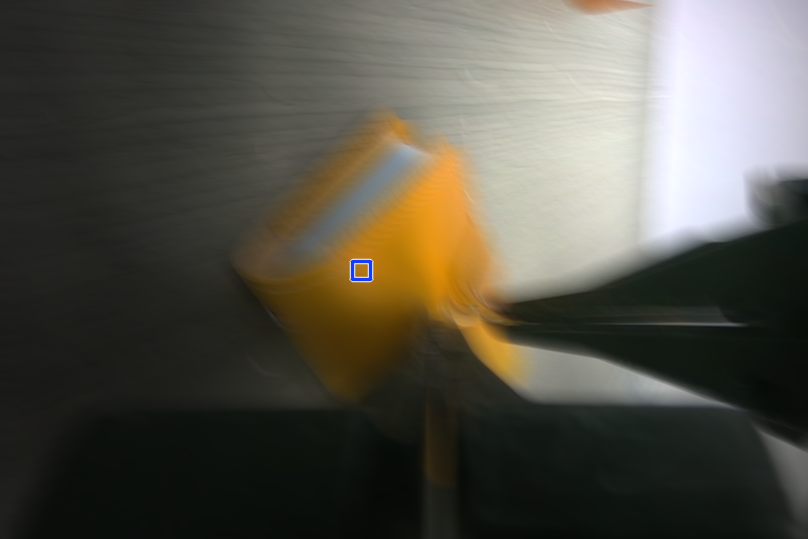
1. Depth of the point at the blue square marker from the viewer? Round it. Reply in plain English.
Approximately 12 cm.
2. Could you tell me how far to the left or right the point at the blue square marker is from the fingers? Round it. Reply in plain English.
Roughly 2 cm to the left.
